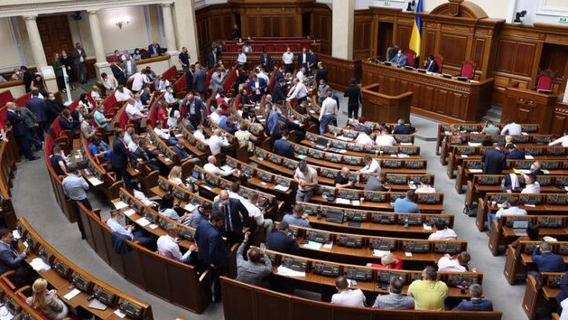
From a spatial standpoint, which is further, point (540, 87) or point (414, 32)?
point (414, 32)

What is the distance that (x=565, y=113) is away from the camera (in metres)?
11.8

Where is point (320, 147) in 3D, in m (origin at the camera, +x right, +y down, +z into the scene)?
(0.87, -0.30, 10.87)

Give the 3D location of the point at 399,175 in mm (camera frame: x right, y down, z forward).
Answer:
(2299, 314, 8899)

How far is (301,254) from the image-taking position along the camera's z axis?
6980mm

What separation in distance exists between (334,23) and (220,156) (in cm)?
1003

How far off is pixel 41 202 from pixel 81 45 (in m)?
10.5

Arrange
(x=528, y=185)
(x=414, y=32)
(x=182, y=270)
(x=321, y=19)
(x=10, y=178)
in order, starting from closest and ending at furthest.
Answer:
(x=182, y=270)
(x=528, y=185)
(x=10, y=178)
(x=414, y=32)
(x=321, y=19)

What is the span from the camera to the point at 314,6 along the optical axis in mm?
21001

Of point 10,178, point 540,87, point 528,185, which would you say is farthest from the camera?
point 540,87

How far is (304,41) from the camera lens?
20.0 meters

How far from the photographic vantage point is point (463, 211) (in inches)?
366

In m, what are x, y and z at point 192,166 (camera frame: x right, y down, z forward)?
(-2.02, 0.15, 10.19)

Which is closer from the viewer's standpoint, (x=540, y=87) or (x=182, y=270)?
(x=182, y=270)

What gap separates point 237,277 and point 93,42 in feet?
45.6

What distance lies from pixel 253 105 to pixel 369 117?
3.71 m

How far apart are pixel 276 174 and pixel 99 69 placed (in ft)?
33.6

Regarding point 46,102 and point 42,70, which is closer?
point 46,102

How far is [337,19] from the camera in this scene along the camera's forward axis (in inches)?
709

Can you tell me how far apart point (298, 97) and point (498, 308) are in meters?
8.99

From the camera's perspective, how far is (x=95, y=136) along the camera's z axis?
35.3 feet

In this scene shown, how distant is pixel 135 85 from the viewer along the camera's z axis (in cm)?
1519

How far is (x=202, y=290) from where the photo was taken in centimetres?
663
